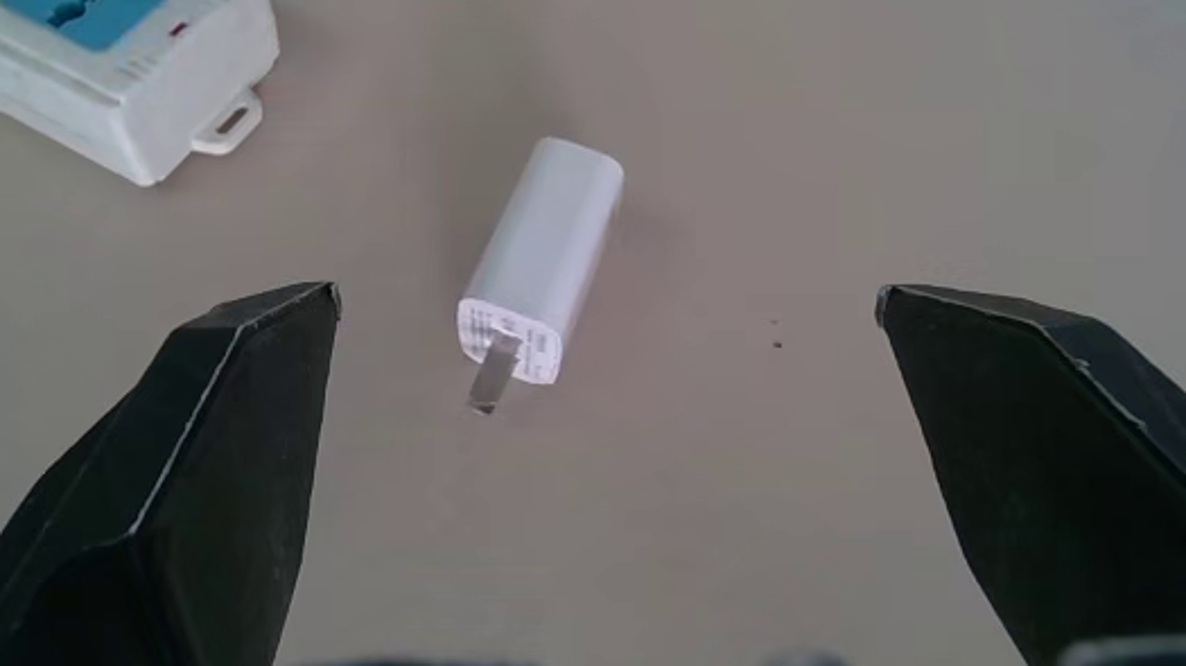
- On a slide of this picture viewed from its printed side, which way from the white charger is the power strip, left or right?
= left
- Would a coin placed midway between the power strip and the white charger be on the left of the white charger in the photo?
= yes
